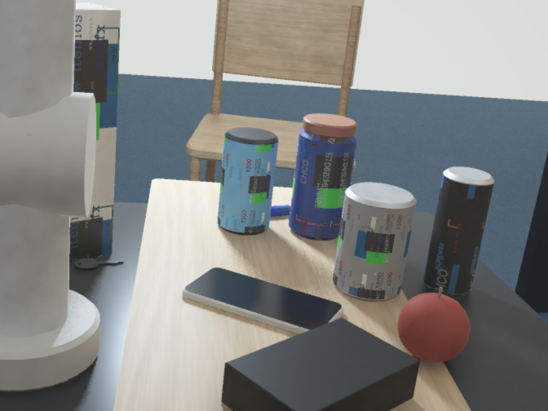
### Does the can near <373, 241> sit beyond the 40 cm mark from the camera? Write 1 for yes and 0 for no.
1

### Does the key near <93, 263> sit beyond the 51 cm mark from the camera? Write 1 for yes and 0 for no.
1

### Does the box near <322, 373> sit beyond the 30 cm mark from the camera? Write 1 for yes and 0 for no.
1

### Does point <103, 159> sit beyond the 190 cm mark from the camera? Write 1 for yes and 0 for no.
0

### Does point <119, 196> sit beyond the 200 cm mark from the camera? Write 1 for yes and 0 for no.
1

